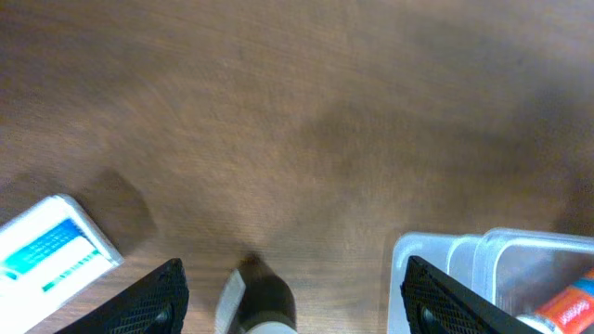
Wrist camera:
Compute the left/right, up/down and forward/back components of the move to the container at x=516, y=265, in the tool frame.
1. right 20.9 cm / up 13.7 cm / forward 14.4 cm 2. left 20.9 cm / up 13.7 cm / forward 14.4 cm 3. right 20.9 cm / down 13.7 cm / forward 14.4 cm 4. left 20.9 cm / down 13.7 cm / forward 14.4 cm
3

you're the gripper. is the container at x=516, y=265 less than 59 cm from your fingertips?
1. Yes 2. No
1

